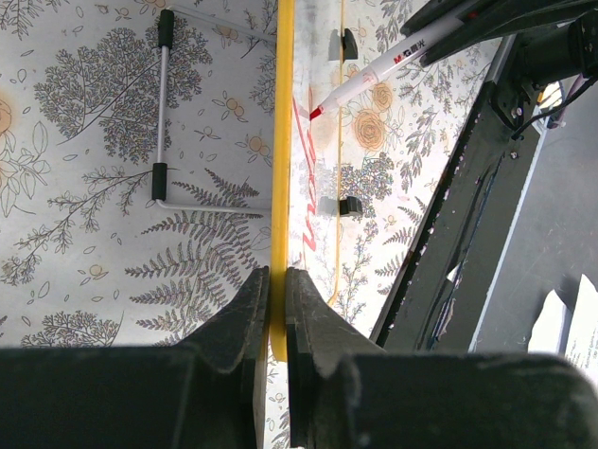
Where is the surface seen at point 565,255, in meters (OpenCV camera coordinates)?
(0.383, 0.044, 0.590)

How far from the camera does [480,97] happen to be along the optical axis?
50.6 centimetres

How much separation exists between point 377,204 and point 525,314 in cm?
28.5

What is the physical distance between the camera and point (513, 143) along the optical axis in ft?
1.743

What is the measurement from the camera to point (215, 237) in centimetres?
31.5

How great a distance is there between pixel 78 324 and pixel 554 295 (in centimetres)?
58.5

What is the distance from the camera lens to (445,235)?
17.99 inches

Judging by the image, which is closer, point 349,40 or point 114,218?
point 114,218

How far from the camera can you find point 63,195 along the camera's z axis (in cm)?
26.1

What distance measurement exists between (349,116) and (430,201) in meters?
0.136

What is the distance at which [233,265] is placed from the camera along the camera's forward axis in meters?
0.321

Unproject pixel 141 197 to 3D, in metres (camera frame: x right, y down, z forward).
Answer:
(-0.113, -0.019, 0.287)

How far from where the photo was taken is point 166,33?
0.296m

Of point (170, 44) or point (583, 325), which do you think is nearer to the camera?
point (170, 44)

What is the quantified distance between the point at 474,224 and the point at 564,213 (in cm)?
20.8

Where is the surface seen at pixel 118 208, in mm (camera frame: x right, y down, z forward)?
(-125, -11, 279)

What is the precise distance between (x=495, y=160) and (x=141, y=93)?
422 millimetres

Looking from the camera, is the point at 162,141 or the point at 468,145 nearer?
the point at 162,141

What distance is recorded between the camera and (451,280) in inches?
18.06

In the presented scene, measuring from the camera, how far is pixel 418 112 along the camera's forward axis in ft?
1.459

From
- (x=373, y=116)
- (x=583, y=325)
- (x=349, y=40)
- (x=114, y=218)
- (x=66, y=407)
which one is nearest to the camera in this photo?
(x=66, y=407)

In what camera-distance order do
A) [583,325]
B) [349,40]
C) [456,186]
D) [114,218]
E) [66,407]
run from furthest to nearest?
[583,325], [456,186], [349,40], [114,218], [66,407]

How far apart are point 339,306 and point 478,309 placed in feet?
0.667
